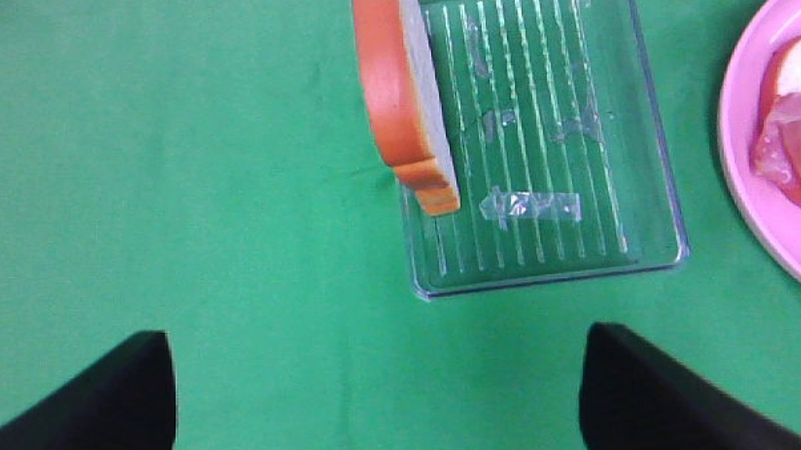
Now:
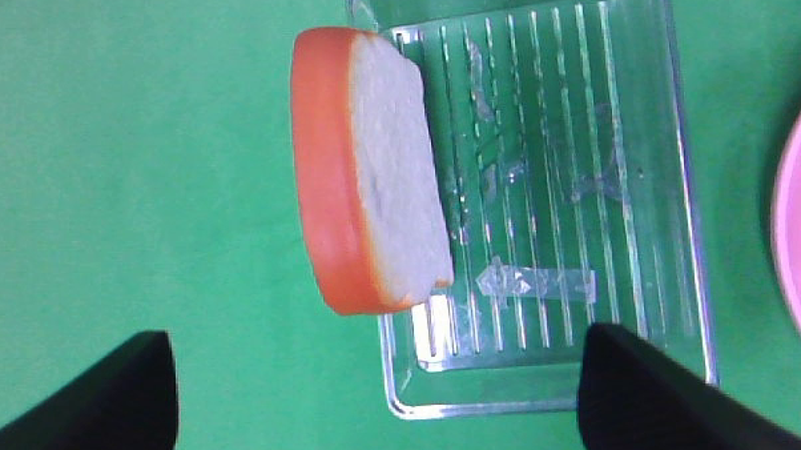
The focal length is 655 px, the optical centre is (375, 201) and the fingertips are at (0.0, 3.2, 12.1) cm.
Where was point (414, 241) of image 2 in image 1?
[439, 135]
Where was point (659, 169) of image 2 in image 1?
[626, 110]
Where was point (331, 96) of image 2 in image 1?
out of view
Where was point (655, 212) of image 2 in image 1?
[625, 145]
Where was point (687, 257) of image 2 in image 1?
[656, 178]
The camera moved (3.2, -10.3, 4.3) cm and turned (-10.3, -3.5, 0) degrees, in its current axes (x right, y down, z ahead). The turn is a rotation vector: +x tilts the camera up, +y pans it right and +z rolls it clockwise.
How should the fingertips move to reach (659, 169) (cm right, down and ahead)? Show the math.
In image 1: (626, 110)
Lens distortion: small
With the camera's turn undone = (626, 110) rotated by (10.3, 3.5, 0) degrees = (685, -19)
Disparity in y = -19 - 169 = -188 px
Pixels from centre = -19 - 201 = -220 px
Depth = (focal length * move down - pixels from centre * move ahead) / disparity = (655 * (-10.3) - (-220) * 4.3) / (-188) = (-6746.5 - (-946)) / (-188) = -5800.5 / (-188) = 30.9 cm
Right of the camera = (x - centre x) * depth / focal length = (659 - 375) * 30.9 / 655 = 13.4 cm
Down from the camera = (y - centre y) * depth / focal length = (169 - 201) * 30.9 / 655 = -1.5 cm
From the fingertips = (right, down, depth) - fingertips = (13.4, -1.5, 30.9) - (0.0, 3.2, 12.1) = (13.4, -4.7, 18.8) cm
Would the fingertips close on that exact spot? no
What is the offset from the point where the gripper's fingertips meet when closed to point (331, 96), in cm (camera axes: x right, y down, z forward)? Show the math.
In image 1: out of view, so can't triangulate
Depth by eye: about 20.2 cm
Right of the camera = (x - centre x) * depth / focal length = (331 - 375) * 20.2 / 655 = -1.4 cm
Down from the camera = (y - centre y) * depth / focal length = (96 - 201) * 20.2 / 655 = -3.2 cm
From the fingertips = (right, down, depth) - fingertips = (-1.4, -3.2, 20.2) - (0.0, 3.2, 12.1) = (-1.4, -6.4, 8.1) cm
Would the fingertips close on that exact spot? no
